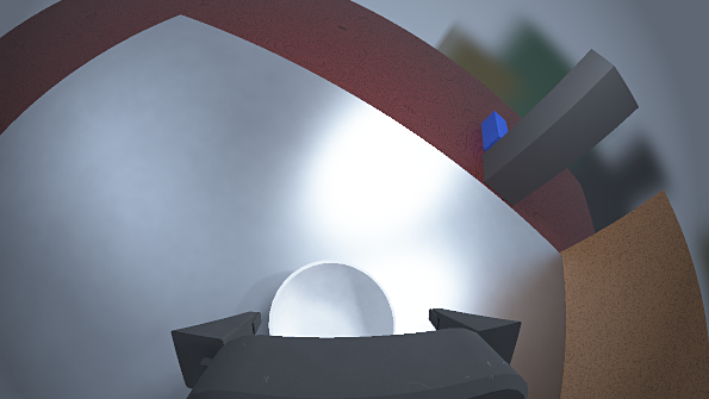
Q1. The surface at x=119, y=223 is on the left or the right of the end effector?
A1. For the surface at x=119, y=223, it's left.

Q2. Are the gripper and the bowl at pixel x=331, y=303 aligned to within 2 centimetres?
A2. No

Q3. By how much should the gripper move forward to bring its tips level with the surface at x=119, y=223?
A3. Still 6.1 centimetres.

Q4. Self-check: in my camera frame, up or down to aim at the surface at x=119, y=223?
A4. That's a move up.

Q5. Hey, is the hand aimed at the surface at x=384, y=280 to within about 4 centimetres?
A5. No

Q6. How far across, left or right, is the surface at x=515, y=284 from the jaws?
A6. Roughly 31.2 centimetres right.

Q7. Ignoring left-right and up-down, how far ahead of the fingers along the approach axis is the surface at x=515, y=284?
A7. 21.2 centimetres ahead.

